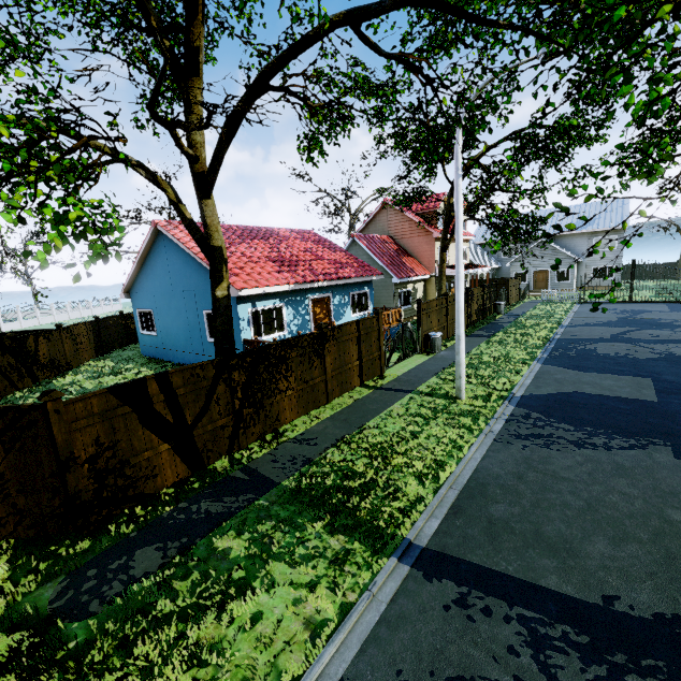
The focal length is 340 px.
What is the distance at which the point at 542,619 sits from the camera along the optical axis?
420cm

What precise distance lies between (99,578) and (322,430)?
211 inches

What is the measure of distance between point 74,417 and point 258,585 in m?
4.10

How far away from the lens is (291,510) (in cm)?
635

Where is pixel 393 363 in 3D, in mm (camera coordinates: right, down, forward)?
(2352, 1020, 15191)

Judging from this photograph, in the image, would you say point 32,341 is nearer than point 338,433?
No

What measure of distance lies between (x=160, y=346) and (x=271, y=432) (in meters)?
12.2

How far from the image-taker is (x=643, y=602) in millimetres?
4303

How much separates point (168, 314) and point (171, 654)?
51.5ft

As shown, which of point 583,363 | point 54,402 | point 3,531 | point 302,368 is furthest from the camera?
point 583,363

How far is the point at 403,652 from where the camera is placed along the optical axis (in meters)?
3.97

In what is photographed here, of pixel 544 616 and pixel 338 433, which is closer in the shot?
pixel 544 616

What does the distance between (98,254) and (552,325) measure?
2328 centimetres

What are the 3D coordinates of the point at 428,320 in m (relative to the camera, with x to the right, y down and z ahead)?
(4.31, -0.98, 16.89)

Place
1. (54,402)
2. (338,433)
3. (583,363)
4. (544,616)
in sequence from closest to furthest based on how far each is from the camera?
1. (544,616)
2. (54,402)
3. (338,433)
4. (583,363)

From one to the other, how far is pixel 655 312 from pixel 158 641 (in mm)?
30978

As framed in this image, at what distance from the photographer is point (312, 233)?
2275 cm

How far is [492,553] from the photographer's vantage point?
5.19 meters

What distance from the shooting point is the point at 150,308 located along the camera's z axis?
60.3ft

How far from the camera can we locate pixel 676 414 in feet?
29.6

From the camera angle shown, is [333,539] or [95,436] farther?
[95,436]

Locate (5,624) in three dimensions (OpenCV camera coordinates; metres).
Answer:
(-4.31, 3.66, 4.45)

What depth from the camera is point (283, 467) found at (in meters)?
7.72
